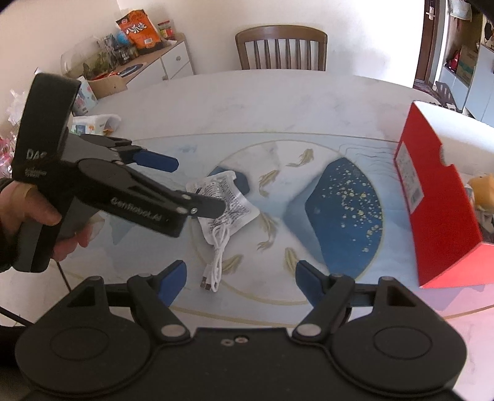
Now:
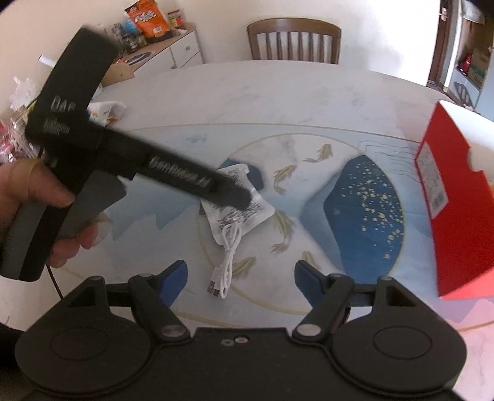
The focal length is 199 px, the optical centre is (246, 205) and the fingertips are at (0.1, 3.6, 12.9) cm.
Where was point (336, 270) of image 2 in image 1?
[317, 264]
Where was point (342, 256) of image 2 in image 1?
[323, 251]
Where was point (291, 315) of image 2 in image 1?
[275, 305]
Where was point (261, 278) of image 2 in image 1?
[248, 273]
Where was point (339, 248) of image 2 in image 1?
[320, 244]
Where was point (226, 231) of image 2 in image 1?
[216, 232]
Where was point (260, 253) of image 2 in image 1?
[247, 251]
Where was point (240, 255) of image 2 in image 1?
[229, 253]
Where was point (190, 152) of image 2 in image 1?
[182, 161]
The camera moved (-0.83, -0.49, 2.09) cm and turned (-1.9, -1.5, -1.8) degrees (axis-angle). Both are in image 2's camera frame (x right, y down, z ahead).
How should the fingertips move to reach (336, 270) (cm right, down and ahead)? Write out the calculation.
Match in image 1: (317, 264)
Lens distortion: too large to triangulate
Depth by eye ≈ 15.9 cm
Right of the camera ≈ 8.1 cm
Down from the camera ≈ 5.8 cm
From the fingertips = (right, down, depth) - fingertips = (8.1, 5.8, 15.9) - (0.1, 3.6, 12.9) = (8.0, 2.2, 3.0) cm
Would the fingertips close on that exact spot? no
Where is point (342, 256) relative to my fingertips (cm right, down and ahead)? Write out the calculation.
Match in image 1: (323, 251)
Lens distortion: too large to triangulate
Depth by eye ≈ 16.5 cm
Right of the camera ≈ 8.9 cm
Down from the camera ≈ 4.7 cm
From the fingertips = (right, down, depth) - fingertips = (8.9, 4.7, 16.5) - (0.1, 3.6, 12.9) = (8.8, 1.1, 3.6) cm
Would the fingertips close on that exact spot? no
